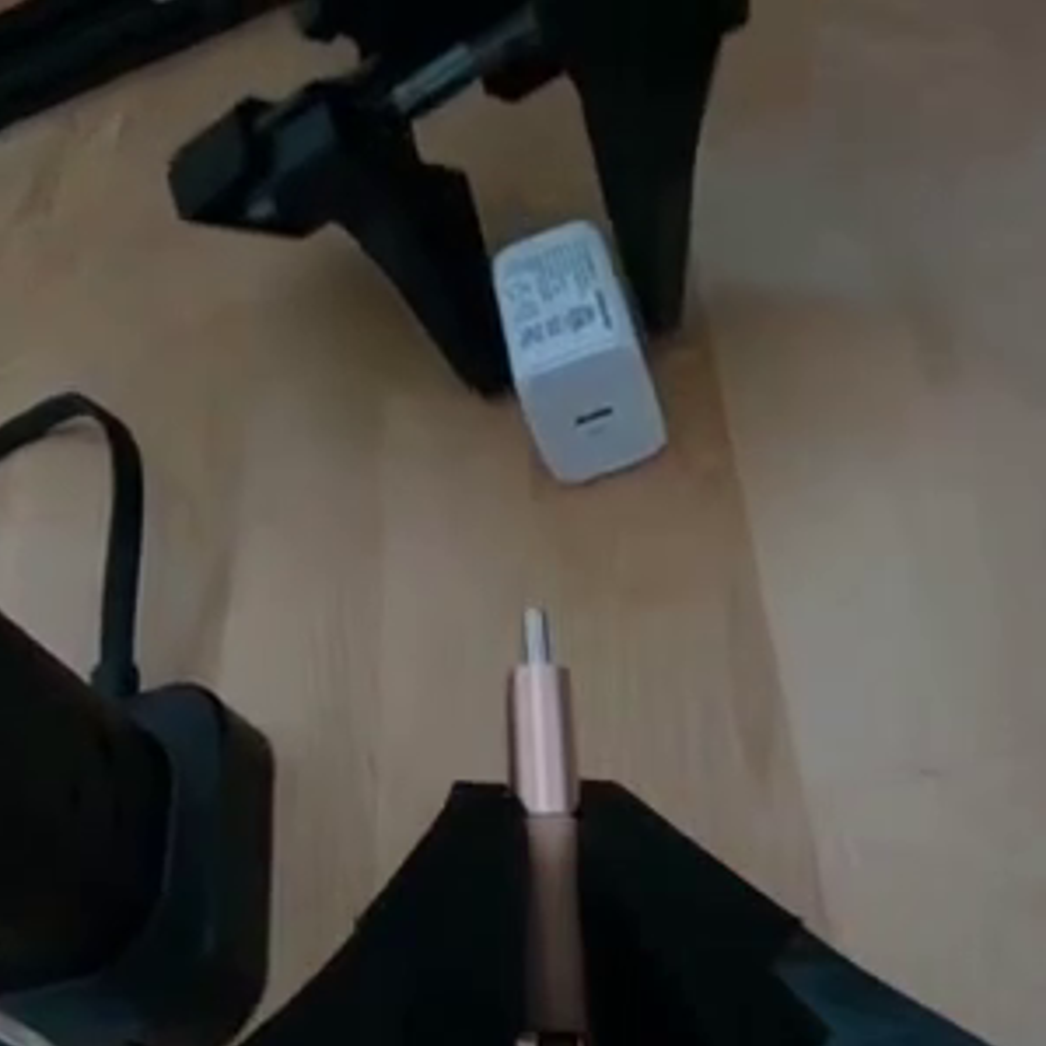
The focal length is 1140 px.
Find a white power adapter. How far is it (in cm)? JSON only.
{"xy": [568, 323], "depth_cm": 24.7}
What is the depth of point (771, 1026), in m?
0.062
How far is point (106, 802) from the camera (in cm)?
21.5
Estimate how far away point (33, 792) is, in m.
0.199
